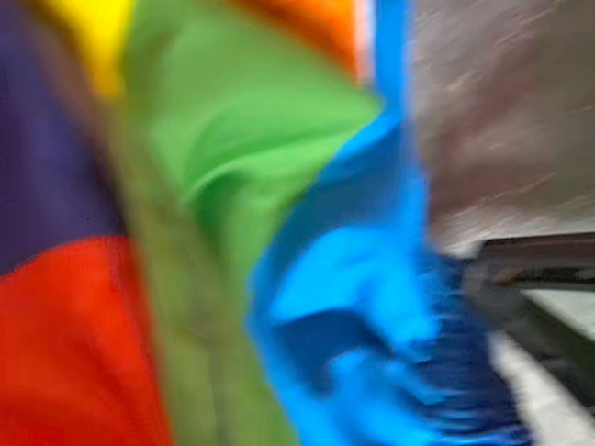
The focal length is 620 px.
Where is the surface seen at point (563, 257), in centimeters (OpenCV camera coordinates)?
(6.6, 0.9, 15.5)

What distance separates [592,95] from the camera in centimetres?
23.5

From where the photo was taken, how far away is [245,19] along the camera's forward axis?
0.139m

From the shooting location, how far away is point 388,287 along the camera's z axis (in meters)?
0.163

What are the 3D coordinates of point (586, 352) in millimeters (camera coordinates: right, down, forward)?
(78, 33, 165)

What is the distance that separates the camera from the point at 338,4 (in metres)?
0.165

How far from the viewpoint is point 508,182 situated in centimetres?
22.3

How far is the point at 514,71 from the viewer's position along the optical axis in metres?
0.218

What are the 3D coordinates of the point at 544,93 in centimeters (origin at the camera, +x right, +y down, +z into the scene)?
(8.6, -4.1, 22.5)

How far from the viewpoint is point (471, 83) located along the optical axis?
8.29 inches

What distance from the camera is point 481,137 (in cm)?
21.5

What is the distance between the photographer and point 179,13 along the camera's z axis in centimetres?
13.3
